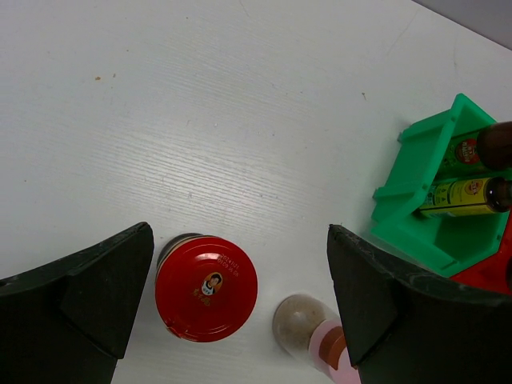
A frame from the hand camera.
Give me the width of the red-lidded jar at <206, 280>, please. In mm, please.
64
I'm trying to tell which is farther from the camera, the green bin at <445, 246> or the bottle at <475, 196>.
green bin
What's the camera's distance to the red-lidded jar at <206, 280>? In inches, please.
7.7
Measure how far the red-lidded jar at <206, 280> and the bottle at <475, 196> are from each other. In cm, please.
29.4
